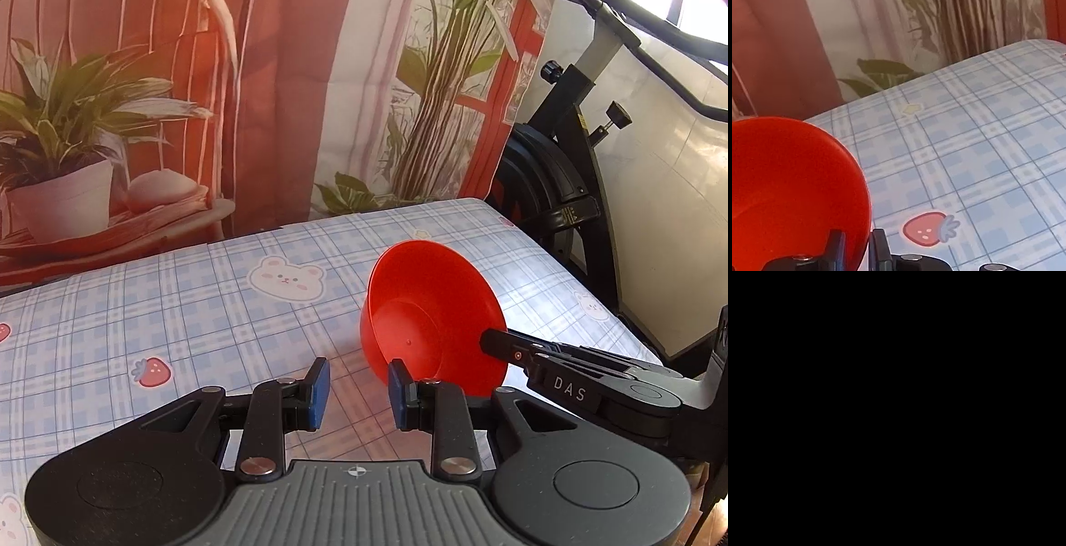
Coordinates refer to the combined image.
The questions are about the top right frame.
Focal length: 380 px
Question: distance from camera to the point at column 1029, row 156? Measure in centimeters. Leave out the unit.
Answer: 24.3

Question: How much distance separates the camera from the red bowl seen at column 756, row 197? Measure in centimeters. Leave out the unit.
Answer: 19.1

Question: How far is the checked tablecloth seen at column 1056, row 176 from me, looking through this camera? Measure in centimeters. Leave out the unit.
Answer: 22.3

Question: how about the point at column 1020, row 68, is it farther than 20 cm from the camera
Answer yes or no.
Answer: Yes

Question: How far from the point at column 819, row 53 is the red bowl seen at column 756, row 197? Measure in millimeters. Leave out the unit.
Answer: 300

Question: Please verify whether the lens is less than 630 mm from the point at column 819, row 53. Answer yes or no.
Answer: Yes

